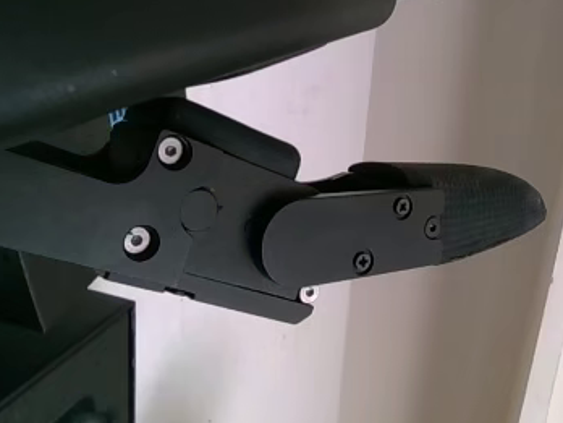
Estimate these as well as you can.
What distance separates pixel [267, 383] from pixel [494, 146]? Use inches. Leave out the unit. 12.5
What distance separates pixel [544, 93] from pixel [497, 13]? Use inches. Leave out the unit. 3.5
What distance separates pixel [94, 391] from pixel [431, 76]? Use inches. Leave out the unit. 19.0
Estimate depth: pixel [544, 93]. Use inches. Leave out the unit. 22.9
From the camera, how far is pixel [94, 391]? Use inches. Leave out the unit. 8.1
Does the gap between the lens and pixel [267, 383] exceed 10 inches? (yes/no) yes
